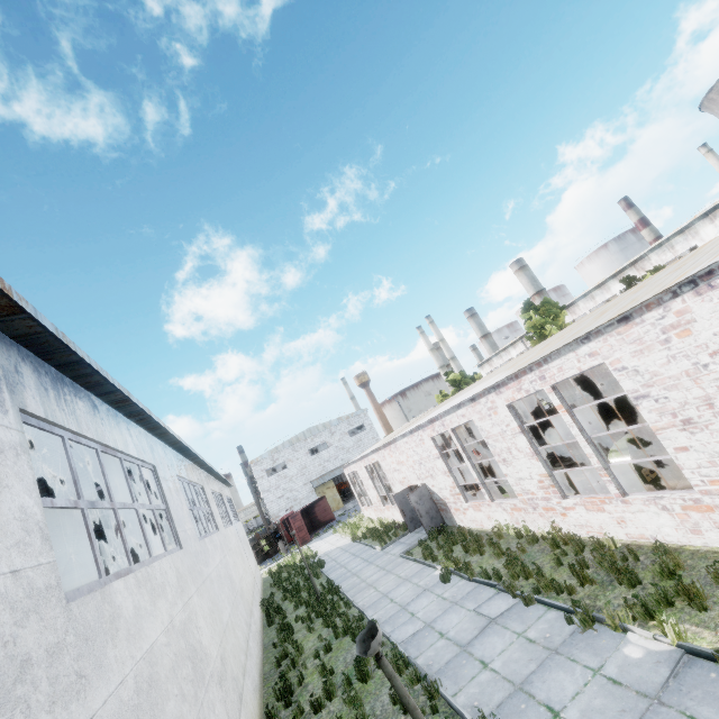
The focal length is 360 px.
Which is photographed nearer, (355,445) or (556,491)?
(556,491)

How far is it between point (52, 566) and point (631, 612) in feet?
29.4

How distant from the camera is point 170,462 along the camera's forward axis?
35.8ft

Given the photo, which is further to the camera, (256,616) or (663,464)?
(256,616)

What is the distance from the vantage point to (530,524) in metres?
12.4

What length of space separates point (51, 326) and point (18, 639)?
11.1 ft

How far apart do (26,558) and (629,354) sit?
388 inches

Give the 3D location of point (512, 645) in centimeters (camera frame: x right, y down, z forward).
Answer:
(326, 607, 763)

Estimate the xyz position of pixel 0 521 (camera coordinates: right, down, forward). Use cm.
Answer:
(-299, 135, 299)

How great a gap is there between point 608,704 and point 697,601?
7.97 ft

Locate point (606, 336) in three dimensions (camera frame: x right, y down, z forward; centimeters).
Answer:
(542, -51, 789)

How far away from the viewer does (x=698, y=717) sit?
4.67m

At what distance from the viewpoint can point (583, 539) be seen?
10.3 metres

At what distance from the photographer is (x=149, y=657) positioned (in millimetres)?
4656

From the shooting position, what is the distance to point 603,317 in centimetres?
880

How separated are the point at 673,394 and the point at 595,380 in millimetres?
16528

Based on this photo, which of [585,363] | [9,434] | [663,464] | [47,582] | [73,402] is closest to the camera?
[47,582]

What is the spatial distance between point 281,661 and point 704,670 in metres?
12.2

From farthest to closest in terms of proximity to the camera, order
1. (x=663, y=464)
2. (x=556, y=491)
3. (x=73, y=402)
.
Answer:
(x=556, y=491)
(x=663, y=464)
(x=73, y=402)

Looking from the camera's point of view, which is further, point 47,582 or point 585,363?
point 585,363

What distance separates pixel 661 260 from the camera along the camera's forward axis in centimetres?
3491

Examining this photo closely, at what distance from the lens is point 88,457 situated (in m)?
9.53

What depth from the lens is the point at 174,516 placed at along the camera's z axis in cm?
884
